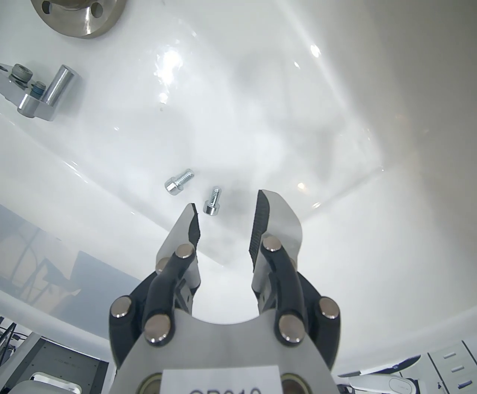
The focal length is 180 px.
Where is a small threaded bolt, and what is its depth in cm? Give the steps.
Pixel: (211, 207)
Edge pixels: (209, 215), (216, 186)
Apparent size = √((216 - 209)² + (215 - 186)²) = 30 px
Physical size ≈ 2.7 cm
Distance = focal length · physical size / apparent size = 180 · 2.7 / 30 = 16.2 cm
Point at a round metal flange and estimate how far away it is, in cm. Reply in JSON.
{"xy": [73, 18], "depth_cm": 8.2}
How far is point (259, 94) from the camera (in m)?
0.108
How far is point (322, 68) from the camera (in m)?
0.098
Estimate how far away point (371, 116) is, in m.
0.111
